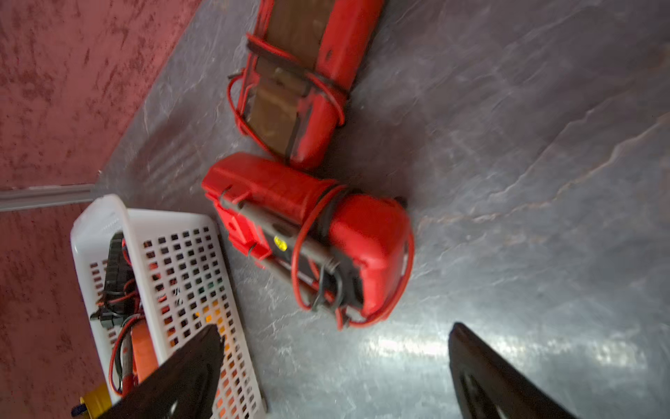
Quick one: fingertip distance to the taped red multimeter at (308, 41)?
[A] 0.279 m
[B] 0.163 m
B

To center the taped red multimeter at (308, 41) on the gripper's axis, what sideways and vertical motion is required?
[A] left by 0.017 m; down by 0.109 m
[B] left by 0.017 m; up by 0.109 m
B

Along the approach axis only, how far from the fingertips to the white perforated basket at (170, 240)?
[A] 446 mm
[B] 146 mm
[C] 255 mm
B

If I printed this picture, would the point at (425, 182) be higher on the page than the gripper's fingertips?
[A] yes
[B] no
A

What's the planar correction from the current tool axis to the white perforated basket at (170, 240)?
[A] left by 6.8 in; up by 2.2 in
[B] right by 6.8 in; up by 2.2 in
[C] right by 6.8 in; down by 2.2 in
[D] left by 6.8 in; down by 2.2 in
D

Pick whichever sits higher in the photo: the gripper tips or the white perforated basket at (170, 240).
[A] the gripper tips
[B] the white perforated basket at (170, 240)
B

